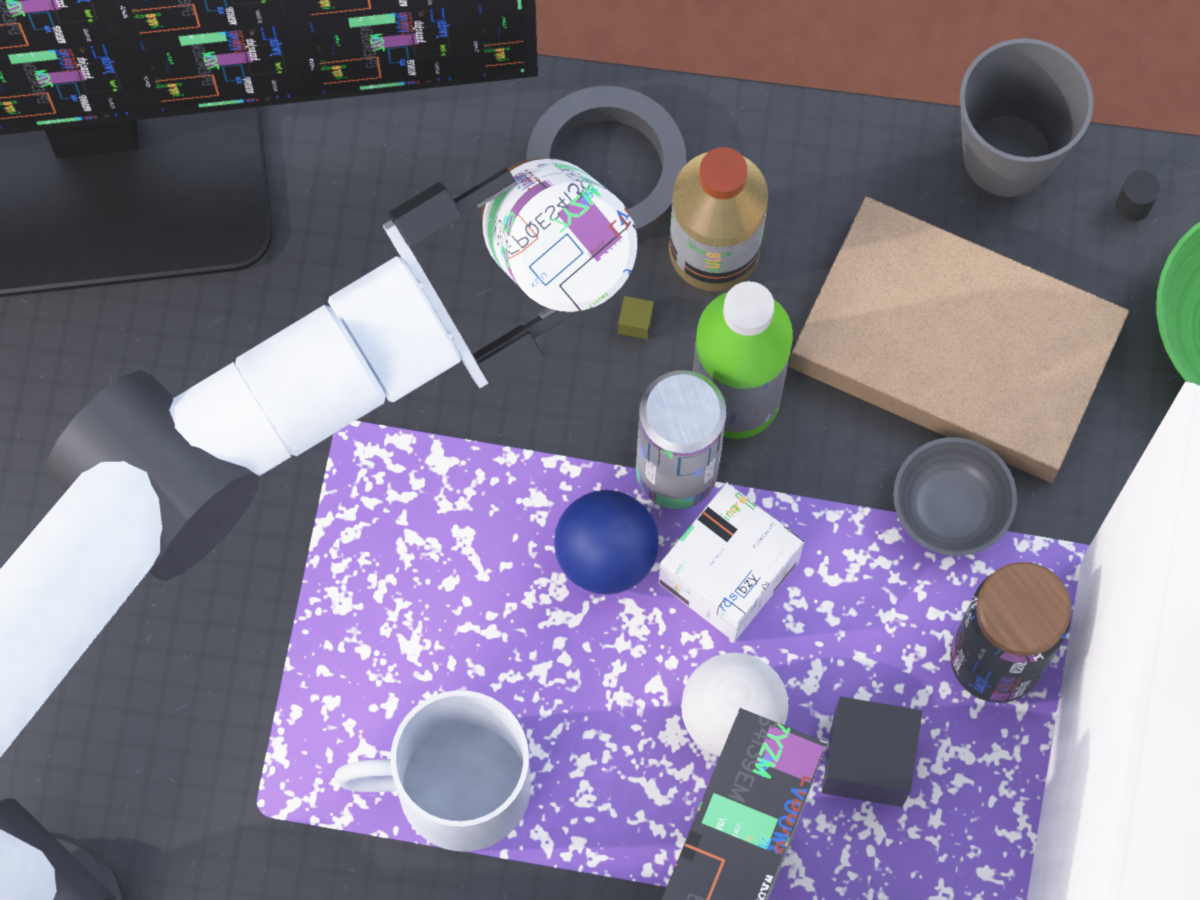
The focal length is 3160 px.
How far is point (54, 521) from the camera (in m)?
1.68
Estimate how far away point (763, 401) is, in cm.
200.1
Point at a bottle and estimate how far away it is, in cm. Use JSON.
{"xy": [745, 355], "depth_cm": 193.2}
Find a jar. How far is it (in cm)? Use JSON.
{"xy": [1010, 632], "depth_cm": 188.5}
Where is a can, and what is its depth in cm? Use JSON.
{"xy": [680, 439], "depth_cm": 192.3}
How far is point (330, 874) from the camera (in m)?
1.98
